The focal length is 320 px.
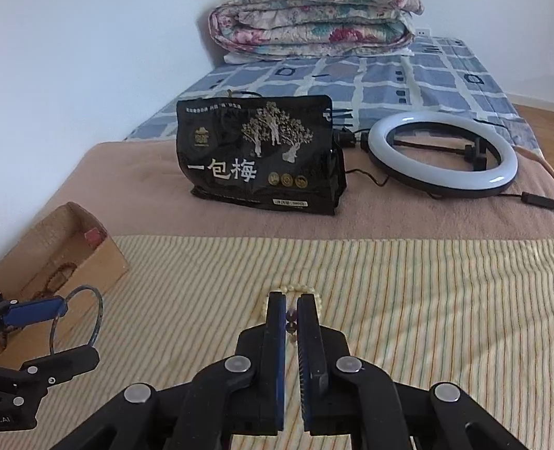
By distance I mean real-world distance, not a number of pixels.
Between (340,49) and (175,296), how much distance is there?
0.987 m

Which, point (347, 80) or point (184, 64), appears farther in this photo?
point (184, 64)

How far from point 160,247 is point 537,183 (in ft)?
1.895

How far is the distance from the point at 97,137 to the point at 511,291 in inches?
35.27

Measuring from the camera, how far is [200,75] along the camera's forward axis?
3.565 ft

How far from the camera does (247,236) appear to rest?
411mm

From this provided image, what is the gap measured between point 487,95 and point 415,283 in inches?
26.42

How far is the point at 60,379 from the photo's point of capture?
0.145m

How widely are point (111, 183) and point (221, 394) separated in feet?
2.027

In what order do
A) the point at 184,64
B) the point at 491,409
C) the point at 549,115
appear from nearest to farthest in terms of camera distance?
the point at 491,409
the point at 184,64
the point at 549,115

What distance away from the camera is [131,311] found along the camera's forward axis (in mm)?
350

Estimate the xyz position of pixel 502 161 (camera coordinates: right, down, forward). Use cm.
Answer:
(34.1, -9.4, 39.2)

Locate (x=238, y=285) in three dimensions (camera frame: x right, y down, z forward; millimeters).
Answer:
(-43, 67, 354)

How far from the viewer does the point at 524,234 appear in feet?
1.046

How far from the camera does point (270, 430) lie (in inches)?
2.66

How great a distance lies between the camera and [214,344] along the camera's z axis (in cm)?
30.4

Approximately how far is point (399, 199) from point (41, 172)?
0.725 metres

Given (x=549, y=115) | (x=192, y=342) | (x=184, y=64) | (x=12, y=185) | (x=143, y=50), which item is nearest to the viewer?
(x=192, y=342)

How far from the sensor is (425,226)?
36.7cm

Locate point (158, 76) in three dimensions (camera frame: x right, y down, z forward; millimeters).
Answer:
(-378, -468, 890)

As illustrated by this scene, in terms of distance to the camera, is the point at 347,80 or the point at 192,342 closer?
the point at 192,342

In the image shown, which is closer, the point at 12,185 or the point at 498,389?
the point at 498,389

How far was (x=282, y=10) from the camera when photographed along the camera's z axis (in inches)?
36.47
